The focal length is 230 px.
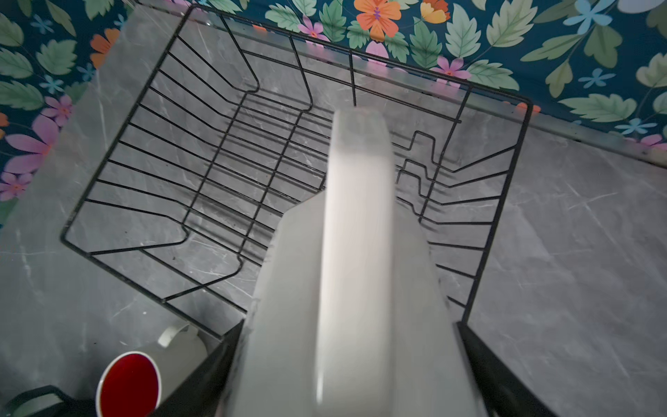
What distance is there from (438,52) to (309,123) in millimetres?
222

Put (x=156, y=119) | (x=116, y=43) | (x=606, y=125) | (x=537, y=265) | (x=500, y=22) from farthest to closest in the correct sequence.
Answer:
(x=116, y=43) → (x=156, y=119) → (x=606, y=125) → (x=537, y=265) → (x=500, y=22)

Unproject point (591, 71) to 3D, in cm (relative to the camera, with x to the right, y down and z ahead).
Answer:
(29.0, -14.7, 28.0)

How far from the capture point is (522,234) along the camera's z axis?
31.7cm

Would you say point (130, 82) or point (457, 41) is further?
point (130, 82)

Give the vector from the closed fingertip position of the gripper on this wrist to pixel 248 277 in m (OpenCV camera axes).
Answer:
(-0.154, 0.059, 0.264)

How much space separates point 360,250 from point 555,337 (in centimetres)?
37.7

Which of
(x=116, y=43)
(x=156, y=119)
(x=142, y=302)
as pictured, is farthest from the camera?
(x=116, y=43)

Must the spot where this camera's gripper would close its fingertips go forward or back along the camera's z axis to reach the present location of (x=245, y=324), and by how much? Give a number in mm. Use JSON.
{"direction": "back", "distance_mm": 31}

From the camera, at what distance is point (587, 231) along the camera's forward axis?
1.008 ft

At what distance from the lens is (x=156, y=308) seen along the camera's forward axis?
1.214 ft

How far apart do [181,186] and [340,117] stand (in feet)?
1.440

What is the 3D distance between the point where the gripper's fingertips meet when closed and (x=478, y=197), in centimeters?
30.8

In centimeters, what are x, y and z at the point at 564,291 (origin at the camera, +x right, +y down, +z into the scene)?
(27.3, 10.9, 29.8)

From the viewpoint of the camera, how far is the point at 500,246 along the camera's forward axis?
31.8 centimetres

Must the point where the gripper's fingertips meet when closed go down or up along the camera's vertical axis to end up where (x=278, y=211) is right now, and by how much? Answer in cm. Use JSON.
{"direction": "up", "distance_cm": 3.6}

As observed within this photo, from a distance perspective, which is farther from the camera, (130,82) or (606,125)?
(130,82)

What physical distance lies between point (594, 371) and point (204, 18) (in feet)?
2.746

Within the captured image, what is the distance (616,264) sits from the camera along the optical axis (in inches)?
11.65

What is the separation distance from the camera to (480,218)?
1.078 ft

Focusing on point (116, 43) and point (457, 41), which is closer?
point (457, 41)

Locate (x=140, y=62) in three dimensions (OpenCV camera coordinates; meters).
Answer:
(-0.430, -0.266, 0.478)

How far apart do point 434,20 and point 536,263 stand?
0.330m

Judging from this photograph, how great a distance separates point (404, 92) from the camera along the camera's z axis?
15.04 inches

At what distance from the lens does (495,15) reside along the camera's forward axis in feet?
0.898

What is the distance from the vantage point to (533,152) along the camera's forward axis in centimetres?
33.5

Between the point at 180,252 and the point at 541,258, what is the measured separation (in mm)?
535
